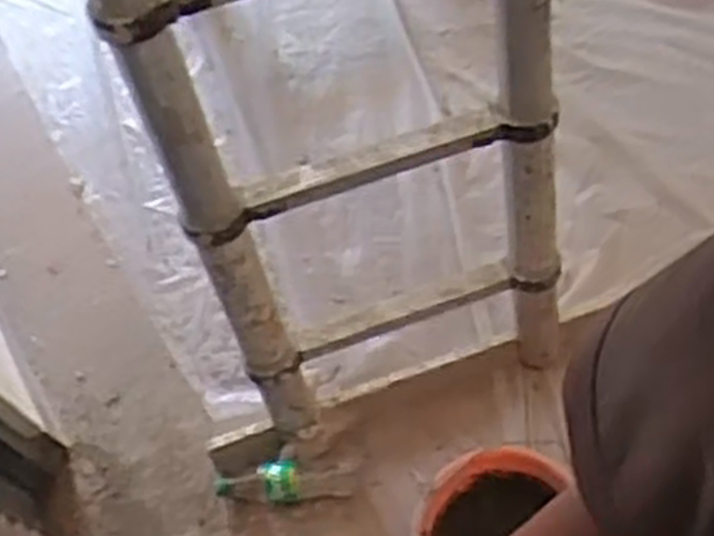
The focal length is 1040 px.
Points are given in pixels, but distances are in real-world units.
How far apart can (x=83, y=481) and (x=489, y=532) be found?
2.024ft

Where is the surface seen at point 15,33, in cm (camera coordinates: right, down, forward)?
(-63.0, -43.4, 193.7)

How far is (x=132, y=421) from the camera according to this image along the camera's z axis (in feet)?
5.28

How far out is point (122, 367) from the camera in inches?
64.93

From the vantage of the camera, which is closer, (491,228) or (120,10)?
(120,10)

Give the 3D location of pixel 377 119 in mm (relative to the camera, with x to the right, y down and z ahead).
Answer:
(35, -258, 1801)

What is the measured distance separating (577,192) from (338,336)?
544 millimetres

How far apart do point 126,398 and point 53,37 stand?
28.61 inches

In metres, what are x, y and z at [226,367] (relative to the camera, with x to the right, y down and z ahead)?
(-0.207, 0.158, 1.657)

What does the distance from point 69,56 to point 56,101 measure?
0.09 m

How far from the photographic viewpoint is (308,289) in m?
1.72

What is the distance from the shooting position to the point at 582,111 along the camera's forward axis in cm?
177.2

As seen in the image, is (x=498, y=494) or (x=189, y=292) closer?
(x=498, y=494)

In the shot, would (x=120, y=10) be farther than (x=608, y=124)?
No

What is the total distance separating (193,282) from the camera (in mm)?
1719

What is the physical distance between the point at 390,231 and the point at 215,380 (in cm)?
37.5

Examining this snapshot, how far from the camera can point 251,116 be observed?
1733mm

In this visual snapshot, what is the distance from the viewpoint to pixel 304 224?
170.7 centimetres

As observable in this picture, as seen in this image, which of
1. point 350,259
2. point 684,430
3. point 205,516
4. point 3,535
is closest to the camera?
point 684,430

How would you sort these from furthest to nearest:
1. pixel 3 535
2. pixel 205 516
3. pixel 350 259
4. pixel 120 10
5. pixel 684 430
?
pixel 350 259 > pixel 205 516 > pixel 3 535 > pixel 120 10 > pixel 684 430

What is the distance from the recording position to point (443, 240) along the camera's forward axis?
1704 mm

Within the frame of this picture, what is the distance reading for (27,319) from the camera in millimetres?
1736

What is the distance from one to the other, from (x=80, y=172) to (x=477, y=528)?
3.031 ft
